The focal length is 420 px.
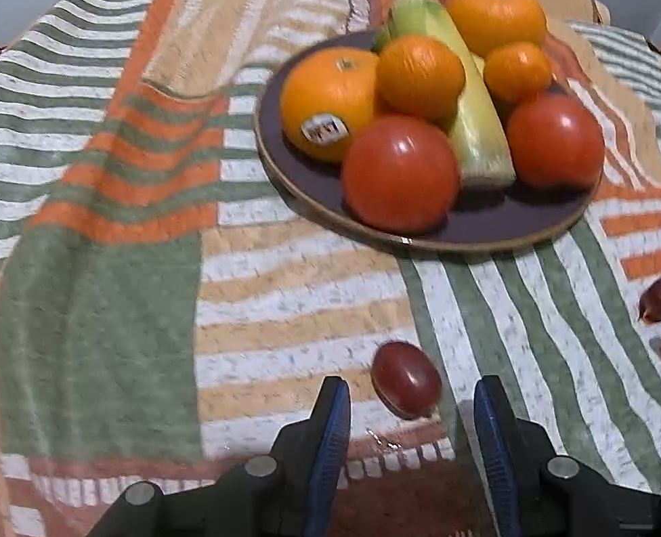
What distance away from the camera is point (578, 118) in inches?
6.17

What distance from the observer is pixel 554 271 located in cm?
16.9

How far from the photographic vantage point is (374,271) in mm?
167

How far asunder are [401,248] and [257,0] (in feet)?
0.96

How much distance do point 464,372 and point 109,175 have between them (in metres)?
0.19

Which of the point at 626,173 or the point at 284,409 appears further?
the point at 626,173

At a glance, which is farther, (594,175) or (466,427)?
(594,175)

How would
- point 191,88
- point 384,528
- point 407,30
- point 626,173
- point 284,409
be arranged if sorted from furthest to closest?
point 191,88
point 626,173
point 407,30
point 284,409
point 384,528

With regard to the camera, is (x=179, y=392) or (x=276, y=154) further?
(x=276, y=154)

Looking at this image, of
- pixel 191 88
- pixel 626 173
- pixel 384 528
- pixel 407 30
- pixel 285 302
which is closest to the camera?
pixel 384 528

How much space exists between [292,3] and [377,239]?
22.0cm

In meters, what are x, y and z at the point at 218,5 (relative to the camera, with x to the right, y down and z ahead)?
(-0.110, -0.227, 0.304)

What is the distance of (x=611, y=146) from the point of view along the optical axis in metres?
0.22

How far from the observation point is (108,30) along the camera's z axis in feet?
0.91

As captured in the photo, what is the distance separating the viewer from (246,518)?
65 millimetres

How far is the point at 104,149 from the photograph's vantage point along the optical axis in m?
0.19

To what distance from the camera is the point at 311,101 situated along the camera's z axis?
0.17m

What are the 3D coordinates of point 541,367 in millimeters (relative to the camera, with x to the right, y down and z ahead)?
(80, 38, 142)

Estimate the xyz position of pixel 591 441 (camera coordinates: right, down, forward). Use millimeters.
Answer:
(95, 66, 123)

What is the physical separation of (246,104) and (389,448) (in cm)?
18.8

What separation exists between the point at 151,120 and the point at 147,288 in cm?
11.5

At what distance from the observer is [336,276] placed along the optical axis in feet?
0.55

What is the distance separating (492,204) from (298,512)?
0.546 ft
